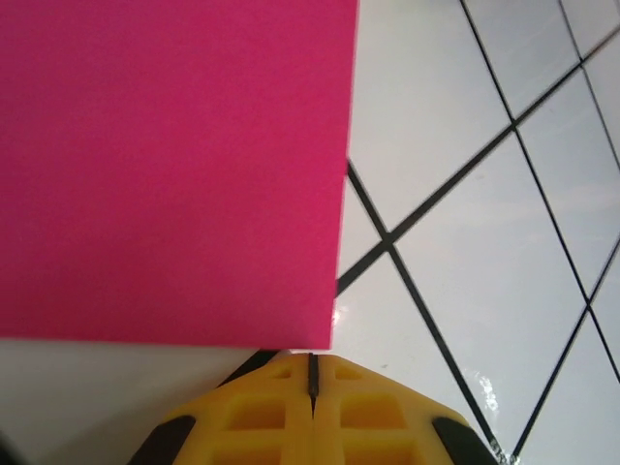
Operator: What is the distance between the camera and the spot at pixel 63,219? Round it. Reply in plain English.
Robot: The depth of the spot at pixel 63,219 is 7 cm.
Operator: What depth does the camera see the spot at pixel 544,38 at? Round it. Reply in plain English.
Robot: Measured from the camera, the spot at pixel 544,38 is 20 cm away.
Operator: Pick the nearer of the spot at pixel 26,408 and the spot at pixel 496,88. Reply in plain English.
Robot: Measured from the camera, the closer of the spot at pixel 26,408 and the spot at pixel 496,88 is the spot at pixel 26,408.
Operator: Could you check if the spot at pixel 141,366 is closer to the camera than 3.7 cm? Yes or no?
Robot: No.
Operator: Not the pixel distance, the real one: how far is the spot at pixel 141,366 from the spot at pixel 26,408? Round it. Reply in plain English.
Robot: The actual distance between the spot at pixel 141,366 and the spot at pixel 26,408 is close to 2 cm.
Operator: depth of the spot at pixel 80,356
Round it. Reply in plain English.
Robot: From where the picture was taken, the spot at pixel 80,356 is about 7 cm away.
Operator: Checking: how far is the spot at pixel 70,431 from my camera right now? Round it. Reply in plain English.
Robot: Measured from the camera, the spot at pixel 70,431 is 7 cm away.
